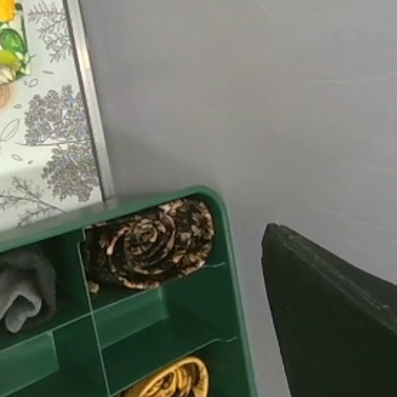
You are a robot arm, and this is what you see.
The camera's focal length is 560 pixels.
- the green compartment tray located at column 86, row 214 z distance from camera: 14.4 inches
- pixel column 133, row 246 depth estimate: 16.5 inches
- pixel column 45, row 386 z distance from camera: 15.6 inches
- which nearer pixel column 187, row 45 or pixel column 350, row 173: Pixel column 350, row 173
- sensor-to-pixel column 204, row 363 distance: 18.2 inches
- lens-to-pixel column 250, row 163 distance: 15.4 inches
